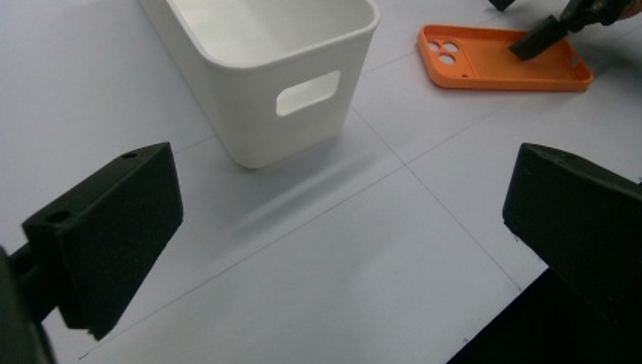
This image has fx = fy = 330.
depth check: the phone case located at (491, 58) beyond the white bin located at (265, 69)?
yes
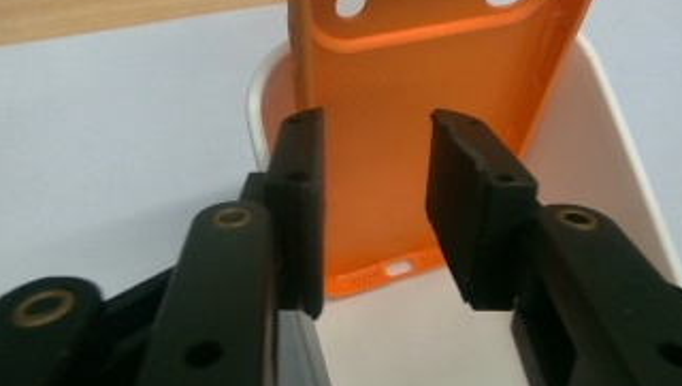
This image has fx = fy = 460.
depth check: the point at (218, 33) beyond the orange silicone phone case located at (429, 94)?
yes
